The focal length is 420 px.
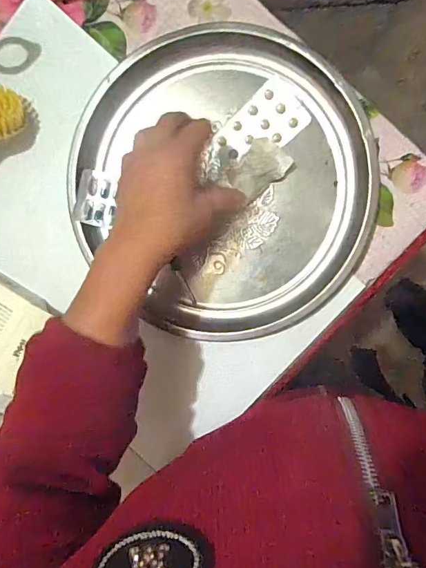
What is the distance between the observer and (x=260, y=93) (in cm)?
41.1

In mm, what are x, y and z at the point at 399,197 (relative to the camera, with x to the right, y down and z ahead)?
(184, -85, 420)

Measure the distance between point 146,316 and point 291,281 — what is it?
15.1 cm

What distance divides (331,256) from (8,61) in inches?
14.83

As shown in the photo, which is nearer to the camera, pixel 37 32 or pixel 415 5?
pixel 37 32

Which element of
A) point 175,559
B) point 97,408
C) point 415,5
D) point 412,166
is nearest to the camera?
point 175,559

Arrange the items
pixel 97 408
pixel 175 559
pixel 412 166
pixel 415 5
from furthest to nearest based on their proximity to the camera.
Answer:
pixel 415 5
pixel 412 166
pixel 97 408
pixel 175 559

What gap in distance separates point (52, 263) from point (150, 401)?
18.1cm

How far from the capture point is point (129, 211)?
31.8 centimetres

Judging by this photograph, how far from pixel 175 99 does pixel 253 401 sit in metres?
0.318

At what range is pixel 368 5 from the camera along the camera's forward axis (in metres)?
1.032

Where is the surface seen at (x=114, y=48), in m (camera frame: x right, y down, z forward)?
(-0.099, -0.236, 0.428)

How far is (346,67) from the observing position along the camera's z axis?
110.5 cm

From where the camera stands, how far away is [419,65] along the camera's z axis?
107.7 cm

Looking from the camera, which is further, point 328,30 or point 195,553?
point 328,30

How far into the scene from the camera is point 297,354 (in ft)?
1.439

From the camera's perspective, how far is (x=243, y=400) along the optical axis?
444 mm

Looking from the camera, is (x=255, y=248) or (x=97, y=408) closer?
(x=97, y=408)

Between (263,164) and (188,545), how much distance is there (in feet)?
1.078

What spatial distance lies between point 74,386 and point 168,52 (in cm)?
32.1

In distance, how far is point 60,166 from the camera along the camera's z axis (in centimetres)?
43.0

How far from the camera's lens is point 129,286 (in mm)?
308

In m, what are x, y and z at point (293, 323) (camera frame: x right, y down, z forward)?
(0.082, 0.040, 0.432)
